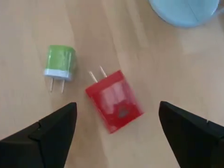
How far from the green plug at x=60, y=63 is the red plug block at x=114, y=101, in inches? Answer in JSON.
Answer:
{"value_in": 2.8}
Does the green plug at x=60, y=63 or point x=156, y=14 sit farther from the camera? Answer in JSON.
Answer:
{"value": "point x=156, y=14"}
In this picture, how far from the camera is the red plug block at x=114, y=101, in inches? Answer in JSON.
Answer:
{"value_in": 6.7}
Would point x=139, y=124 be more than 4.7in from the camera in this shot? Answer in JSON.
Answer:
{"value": true}
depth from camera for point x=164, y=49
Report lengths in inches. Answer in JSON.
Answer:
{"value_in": 8.2}
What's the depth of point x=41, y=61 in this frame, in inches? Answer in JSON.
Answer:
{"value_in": 7.1}
